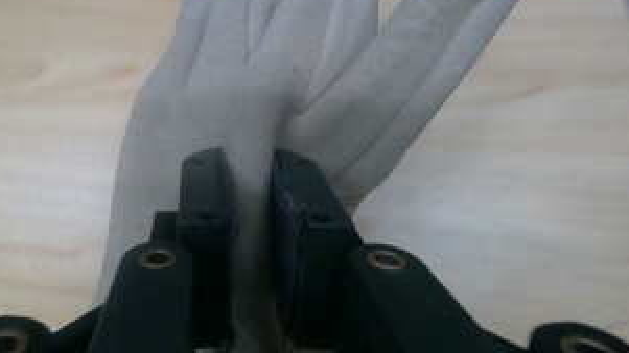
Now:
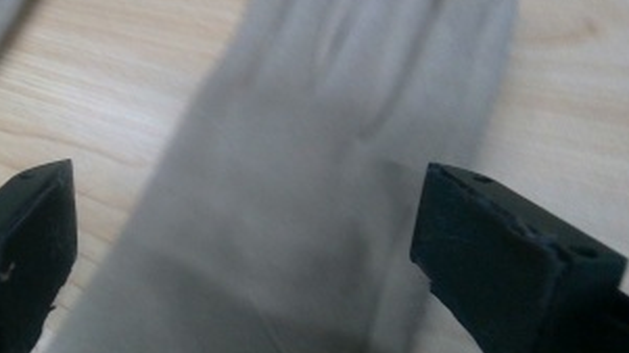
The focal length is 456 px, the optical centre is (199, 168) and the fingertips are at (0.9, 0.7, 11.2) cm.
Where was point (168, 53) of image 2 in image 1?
[81, 154]
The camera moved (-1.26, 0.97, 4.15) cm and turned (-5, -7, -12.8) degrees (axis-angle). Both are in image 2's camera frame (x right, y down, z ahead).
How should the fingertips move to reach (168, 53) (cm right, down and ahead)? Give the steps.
Same point in image 1: (81, 154)
Lens distortion: small
Without the rotation = (81, 154) rotated by (5, 7, 12.8) degrees = (148, 96)
Shift in y = 96 - 53 = 43 px
Pixels from centre = 96 - 168 = -72 px
Depth = (focal length · move down - pixels from centre · move ahead) / shift = (456 · 0.97 - (-72) · 4.15) / 43 = (442.32 - (-298.8)) / 43 = 741.12 / 43 = 17.2 cm
Right of the camera = (x - centre x) · depth / focal length = (168 - 199) · 17.2 / 456 = -1.2 cm
Down from the camera = (y - centre y) · depth / focal length = (53 - 168) · 17.2 / 456 = -4.3 cm
Offset = (right, down, depth) - fingertips = (-1.2, -4.3, 17.2) - (0.9, 0.7, 11.2) = (-2.1, -5.0, 6.0) cm
If I closed now, would that point be between the fingertips? no
